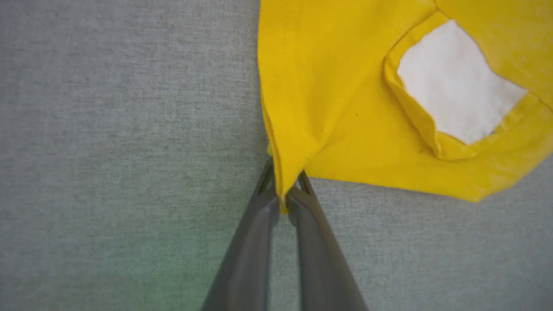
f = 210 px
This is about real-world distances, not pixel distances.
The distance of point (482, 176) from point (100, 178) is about 7.3 in.
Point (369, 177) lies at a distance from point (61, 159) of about 5.5 in.
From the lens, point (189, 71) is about 3.7 in away.
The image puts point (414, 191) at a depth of 4.3 in.
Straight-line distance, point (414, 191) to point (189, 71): 5.0 in.
